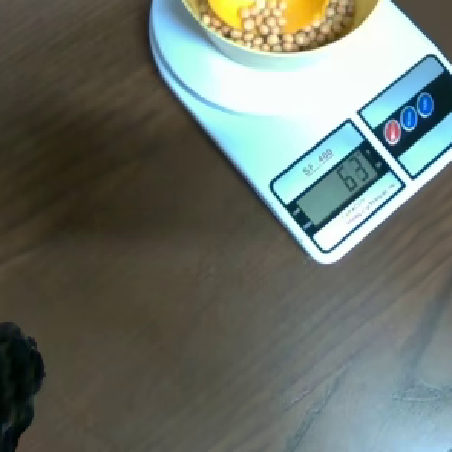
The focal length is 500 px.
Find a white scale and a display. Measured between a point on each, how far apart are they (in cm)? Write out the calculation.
White scale: at (339, 131), depth ~ 31.0 cm
Display: at (350, 178), depth ~ 30.6 cm
Difference across the image ~ 3.0 cm
Depth difference = 31.0 - 30.6 = 0.4 cm
Distance = sqrt(difference across the image**2 + depth difference**2) = sqrt(3.0**2 + 0.4**2) = 3.0 cm
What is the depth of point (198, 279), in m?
0.304
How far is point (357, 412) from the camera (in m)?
0.289
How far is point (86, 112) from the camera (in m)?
0.329
